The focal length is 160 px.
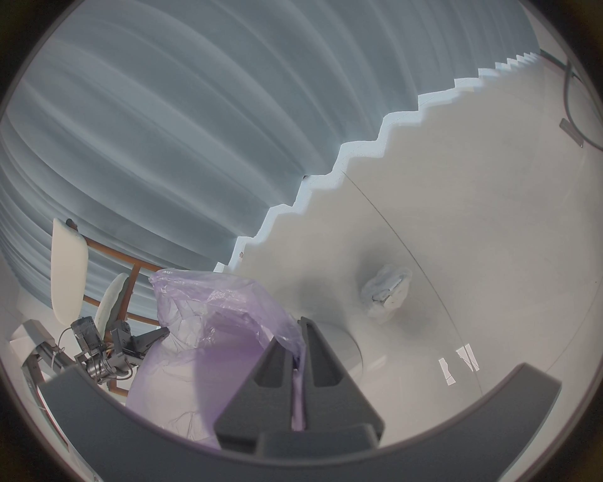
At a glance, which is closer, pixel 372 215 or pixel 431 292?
pixel 431 292

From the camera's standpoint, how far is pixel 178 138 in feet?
1.29

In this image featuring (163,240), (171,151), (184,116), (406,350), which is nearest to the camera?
(406,350)

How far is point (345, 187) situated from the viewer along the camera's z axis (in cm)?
47.7

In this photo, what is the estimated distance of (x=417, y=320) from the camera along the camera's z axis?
0.25 meters

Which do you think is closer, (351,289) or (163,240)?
(351,289)

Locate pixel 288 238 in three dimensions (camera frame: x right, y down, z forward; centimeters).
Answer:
(-4.0, -0.8, 54.7)

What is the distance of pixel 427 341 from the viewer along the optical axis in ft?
0.73

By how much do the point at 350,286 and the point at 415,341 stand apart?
0.602ft

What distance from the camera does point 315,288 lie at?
1.352 ft

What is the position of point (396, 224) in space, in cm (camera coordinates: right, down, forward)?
(22.4, -3.9, 34.6)

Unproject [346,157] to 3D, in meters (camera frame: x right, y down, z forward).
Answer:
(0.161, -0.290, 0.518)

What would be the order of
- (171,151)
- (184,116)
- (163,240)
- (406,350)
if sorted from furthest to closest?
(163,240) → (171,151) → (184,116) → (406,350)

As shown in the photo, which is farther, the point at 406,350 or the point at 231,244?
the point at 231,244

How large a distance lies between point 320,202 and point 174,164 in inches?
19.81

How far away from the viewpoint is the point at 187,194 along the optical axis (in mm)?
472

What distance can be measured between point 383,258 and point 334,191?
0.883ft

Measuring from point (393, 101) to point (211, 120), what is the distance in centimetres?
59.6

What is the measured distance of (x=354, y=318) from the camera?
326 millimetres

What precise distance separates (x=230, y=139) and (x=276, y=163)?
0.567 ft

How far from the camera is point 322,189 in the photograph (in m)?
0.54

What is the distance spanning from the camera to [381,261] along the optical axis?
34.1 cm

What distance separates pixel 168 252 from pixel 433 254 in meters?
0.96
